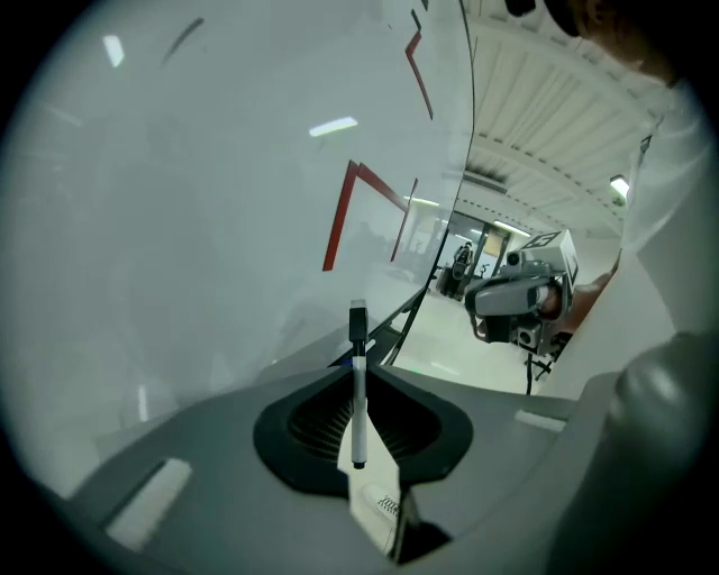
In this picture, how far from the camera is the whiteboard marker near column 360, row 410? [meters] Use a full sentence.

In camera coordinates, the whiteboard marker near column 360, row 410 has a depth of 0.098m.

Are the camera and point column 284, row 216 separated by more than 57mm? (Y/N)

Y

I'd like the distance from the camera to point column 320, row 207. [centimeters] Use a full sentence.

The depth of point column 320, row 207 is 9.7cm.

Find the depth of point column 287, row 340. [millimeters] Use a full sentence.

Measured from the camera, point column 287, row 340 is 118mm away.

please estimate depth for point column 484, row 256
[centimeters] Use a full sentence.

The estimated depth of point column 484, row 256 from the camera is 406.7cm.

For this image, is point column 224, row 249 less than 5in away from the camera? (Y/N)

Y

